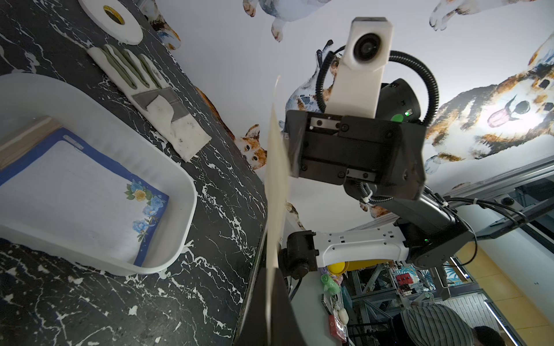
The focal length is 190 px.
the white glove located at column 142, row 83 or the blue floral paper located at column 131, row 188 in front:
The blue floral paper
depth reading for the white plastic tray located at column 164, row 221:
31.9cm
